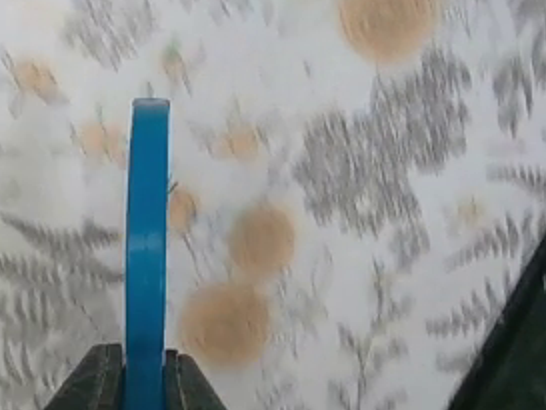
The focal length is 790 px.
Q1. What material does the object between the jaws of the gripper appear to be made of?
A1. It appears to be made of smooth plastic.

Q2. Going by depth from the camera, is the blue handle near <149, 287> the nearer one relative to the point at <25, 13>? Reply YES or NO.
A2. YES

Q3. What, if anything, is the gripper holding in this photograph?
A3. A long, narrow blue object

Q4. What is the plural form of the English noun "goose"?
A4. Geese

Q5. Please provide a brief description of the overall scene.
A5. A gripper with dark jaws appears at the bottom of the view, with an upright blue strip-like object between them. Behind it is a pale surface printed with grey ferns and foliage and with orange-tan round shapes. A dark area with a black edge occupies the lower right corner.

